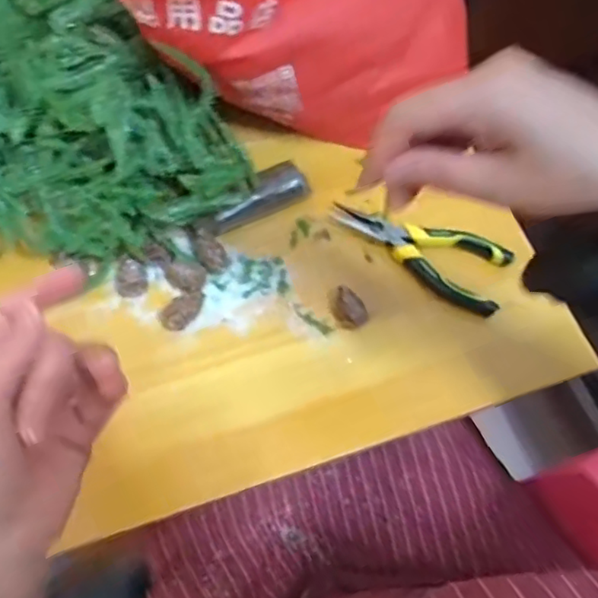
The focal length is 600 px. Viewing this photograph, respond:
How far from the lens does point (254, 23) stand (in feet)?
1.428

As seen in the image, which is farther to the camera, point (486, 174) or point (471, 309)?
point (471, 309)

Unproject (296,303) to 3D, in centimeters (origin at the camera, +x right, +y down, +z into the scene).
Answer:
(-0.2, 0.3, 49.6)

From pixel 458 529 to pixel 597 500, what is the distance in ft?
0.346

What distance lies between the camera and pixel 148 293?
487 mm

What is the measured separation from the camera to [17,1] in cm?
50.4

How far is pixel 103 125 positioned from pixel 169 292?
13.8 centimetres

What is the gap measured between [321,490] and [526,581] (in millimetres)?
243

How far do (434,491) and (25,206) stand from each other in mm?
391

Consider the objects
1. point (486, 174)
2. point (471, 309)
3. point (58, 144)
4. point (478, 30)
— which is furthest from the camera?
point (478, 30)

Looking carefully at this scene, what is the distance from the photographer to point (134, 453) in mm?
486

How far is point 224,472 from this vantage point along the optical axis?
0.497 metres

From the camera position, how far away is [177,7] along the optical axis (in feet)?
1.356

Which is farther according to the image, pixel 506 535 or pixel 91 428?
pixel 506 535

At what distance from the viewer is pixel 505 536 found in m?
0.463

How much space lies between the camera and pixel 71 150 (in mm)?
460

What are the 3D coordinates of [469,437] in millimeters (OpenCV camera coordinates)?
(143, 116, 505)

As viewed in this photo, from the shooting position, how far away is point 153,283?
0.489m

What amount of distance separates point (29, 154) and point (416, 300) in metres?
0.333

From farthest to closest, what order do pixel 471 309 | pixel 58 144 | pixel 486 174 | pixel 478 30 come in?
1. pixel 478 30
2. pixel 471 309
3. pixel 58 144
4. pixel 486 174

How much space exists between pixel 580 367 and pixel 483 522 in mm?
146

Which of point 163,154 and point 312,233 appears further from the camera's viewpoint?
point 312,233

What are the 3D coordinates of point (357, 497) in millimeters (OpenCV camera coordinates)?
(48, 162, 490)
